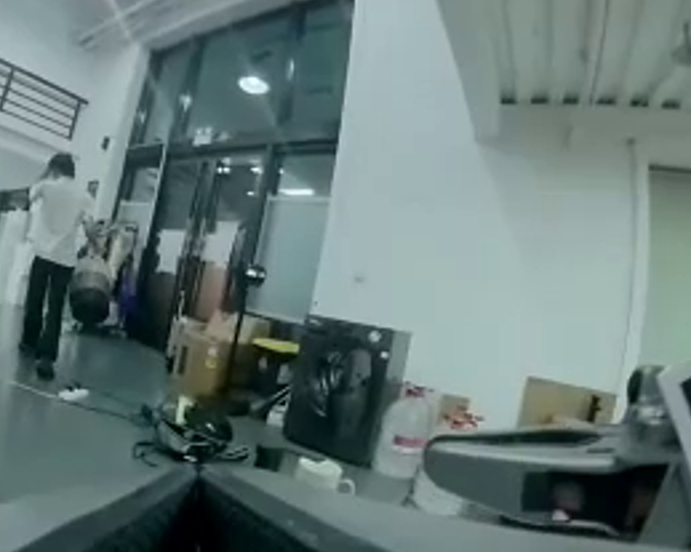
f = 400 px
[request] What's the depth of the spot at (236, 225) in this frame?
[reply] 4.22 m
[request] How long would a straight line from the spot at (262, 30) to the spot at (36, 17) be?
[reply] 3.65 m
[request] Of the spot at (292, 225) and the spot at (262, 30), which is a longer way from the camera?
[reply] the spot at (262, 30)
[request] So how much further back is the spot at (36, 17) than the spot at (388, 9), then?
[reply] 0.63 m
